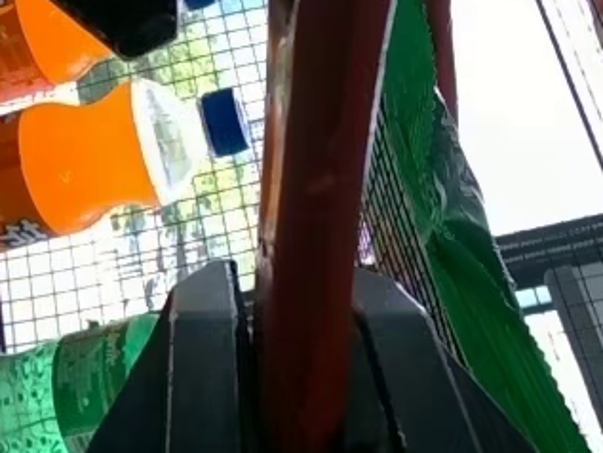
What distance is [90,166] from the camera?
12.66 inches

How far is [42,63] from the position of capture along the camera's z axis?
0.363 meters

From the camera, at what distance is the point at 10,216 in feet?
1.049

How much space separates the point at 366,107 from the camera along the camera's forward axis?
0.058m

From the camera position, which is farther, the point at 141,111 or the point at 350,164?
the point at 141,111

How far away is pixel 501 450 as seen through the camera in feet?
0.214

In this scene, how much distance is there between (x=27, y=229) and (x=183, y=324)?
0.905 ft

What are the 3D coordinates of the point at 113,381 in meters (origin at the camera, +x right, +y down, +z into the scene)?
(-0.072, 0.060, 0.282)

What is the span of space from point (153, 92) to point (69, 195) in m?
0.059

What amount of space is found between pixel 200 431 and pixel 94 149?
0.902 feet

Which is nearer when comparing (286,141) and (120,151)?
(286,141)

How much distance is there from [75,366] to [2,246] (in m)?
0.081

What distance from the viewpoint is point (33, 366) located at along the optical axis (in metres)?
0.295

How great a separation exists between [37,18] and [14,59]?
0.024m

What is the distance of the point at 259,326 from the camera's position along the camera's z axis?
0.069 metres

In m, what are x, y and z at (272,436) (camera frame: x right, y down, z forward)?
(-0.003, 0.018, 0.066)

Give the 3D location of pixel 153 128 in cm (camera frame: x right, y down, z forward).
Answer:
(-6.5, -4.3, 32.3)

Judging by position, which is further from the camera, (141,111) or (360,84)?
(141,111)

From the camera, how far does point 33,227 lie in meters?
0.327

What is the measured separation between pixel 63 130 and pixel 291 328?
28.2 cm

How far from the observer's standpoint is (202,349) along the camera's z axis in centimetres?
7.1
